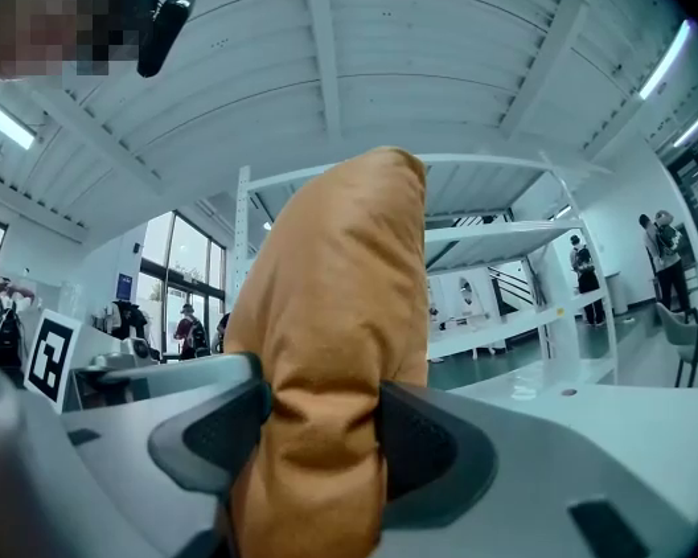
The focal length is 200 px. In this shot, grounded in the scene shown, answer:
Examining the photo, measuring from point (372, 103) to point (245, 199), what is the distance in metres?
1.542

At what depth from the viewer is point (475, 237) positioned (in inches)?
32.69

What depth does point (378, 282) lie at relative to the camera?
93 millimetres

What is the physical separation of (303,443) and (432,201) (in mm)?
1522

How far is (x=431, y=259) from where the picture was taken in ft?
3.788

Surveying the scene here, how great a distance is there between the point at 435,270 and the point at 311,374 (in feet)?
4.718

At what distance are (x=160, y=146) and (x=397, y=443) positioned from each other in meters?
2.464

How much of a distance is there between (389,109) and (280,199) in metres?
1.500

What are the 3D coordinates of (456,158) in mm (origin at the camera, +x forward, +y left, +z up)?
(937, -590, 645)

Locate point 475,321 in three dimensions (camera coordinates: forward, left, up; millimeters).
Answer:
(3496, -2417, -791)

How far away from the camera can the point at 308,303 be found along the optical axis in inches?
3.43

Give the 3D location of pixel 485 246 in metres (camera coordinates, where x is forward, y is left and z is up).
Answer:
(1.006, -0.755, 0.180)

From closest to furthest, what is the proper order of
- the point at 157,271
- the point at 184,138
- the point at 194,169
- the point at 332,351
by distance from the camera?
the point at 332,351
the point at 184,138
the point at 194,169
the point at 157,271

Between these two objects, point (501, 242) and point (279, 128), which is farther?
point (279, 128)

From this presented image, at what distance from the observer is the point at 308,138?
166.1 cm

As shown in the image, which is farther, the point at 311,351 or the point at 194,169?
the point at 194,169

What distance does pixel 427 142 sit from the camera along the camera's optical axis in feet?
5.585

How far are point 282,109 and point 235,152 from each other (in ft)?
2.036

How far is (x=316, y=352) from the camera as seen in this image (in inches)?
3.12

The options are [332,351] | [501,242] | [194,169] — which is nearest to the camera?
[332,351]

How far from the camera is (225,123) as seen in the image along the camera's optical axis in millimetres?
1286

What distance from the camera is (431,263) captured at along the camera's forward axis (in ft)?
3.895

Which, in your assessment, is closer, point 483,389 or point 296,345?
point 296,345
